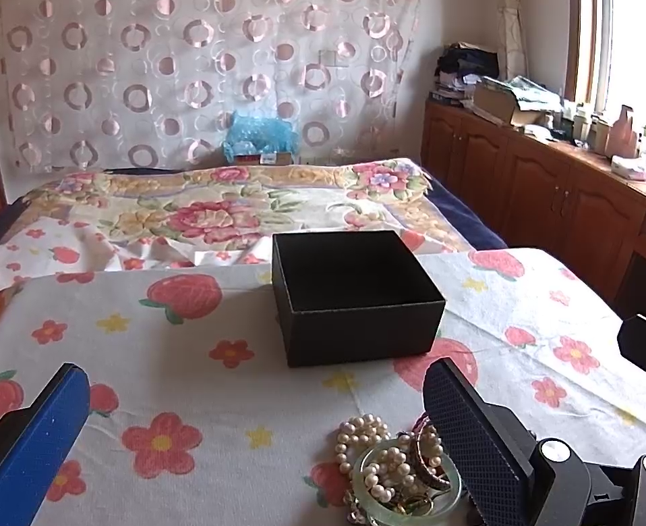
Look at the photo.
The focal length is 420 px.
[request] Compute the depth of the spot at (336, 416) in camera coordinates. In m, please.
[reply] 0.3 m.
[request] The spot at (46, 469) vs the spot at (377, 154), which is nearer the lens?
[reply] I'd say the spot at (46, 469).
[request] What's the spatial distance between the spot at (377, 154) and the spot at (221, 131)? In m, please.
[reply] My estimate is 0.9 m.
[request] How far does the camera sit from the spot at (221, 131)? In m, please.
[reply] Close to 2.1 m.
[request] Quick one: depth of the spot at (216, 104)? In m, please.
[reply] 2.0 m or so.
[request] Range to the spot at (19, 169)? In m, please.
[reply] Close to 1.8 m.
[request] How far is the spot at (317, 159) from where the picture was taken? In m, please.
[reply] The camera is 2.3 m from the spot at (317, 159).
